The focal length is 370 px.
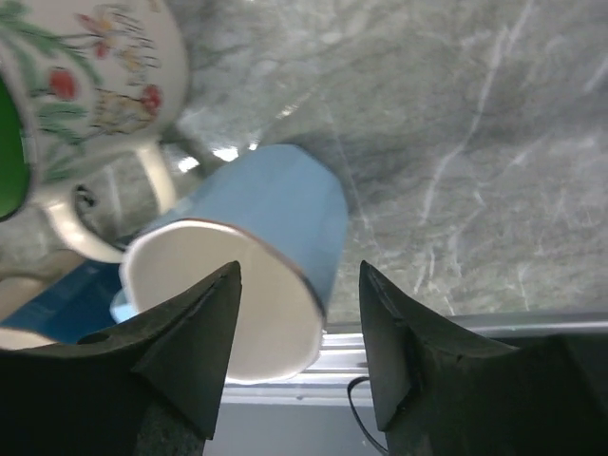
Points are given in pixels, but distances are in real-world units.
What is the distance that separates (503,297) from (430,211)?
0.269 feet

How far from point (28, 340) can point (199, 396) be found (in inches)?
5.50

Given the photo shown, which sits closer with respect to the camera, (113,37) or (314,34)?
(113,37)

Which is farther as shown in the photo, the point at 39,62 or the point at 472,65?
the point at 472,65

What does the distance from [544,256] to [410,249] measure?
7.9cm

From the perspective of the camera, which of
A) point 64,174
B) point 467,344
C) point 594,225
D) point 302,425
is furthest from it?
point 302,425

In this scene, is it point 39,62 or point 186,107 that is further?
point 186,107

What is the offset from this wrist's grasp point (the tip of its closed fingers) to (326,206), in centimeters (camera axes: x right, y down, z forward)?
(1.3, -2.8, 3.9)

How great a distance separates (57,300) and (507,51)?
10.40 inches

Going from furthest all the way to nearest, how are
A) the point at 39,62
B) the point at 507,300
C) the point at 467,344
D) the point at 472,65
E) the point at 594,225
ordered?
1. the point at 507,300
2. the point at 594,225
3. the point at 472,65
4. the point at 39,62
5. the point at 467,344

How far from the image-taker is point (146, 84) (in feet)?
0.575

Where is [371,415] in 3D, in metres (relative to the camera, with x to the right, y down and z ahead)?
(0.055, 0.174, 0.340)

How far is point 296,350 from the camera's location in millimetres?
150

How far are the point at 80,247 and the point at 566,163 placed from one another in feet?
0.804

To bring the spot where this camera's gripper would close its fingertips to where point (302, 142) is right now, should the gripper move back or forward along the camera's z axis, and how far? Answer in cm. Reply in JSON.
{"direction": "forward", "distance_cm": 7.1}

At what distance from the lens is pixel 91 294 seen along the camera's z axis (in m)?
0.210

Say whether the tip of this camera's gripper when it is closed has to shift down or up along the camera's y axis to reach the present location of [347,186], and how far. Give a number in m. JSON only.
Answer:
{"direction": "up", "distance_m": 0.042}

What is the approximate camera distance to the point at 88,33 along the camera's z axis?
142 mm

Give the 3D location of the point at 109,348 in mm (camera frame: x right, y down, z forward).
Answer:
(-37, 22, 68)

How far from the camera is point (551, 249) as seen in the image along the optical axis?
0.221 metres

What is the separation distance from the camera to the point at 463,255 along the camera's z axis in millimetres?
236

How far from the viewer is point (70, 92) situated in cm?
13.4

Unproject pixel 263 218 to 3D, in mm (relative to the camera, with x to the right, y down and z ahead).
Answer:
(-18, -2, 138)

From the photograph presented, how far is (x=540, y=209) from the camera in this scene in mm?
210

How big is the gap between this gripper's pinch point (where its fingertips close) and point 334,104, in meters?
0.103

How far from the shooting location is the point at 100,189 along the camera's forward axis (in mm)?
272

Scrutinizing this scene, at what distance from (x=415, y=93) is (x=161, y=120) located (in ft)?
0.449
